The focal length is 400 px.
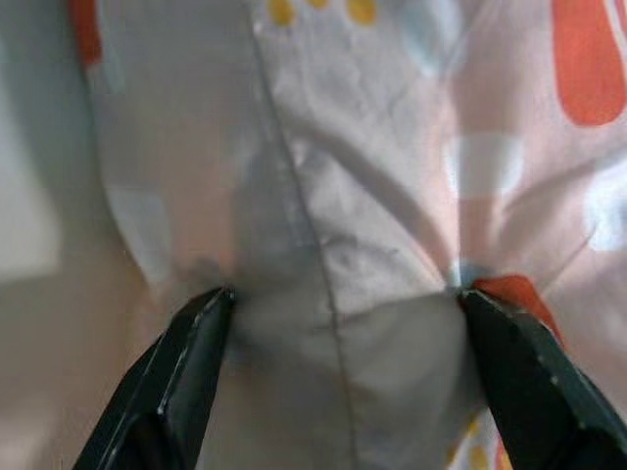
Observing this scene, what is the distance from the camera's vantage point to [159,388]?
72mm

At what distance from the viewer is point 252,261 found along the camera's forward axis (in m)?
0.093

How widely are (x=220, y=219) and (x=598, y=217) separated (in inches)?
3.72

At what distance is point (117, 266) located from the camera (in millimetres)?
113

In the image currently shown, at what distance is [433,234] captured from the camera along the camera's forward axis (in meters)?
0.094

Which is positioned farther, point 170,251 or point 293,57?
point 170,251

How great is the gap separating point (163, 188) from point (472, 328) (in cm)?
8.3

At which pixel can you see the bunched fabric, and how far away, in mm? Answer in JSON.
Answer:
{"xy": [334, 284], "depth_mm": 87}

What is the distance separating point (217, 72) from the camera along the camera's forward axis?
80mm

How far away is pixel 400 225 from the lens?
9.0 cm

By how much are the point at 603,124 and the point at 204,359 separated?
0.106m

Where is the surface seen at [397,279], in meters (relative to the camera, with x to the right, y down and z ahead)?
(0.019, 0.010, 0.091)

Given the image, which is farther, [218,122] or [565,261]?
[565,261]

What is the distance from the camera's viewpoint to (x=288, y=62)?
0.250 feet

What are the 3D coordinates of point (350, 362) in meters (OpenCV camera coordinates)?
(0.007, 0.027, 0.087)

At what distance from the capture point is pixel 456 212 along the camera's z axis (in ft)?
0.320

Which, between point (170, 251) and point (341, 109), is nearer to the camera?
point (341, 109)

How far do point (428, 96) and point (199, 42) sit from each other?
0.049 m
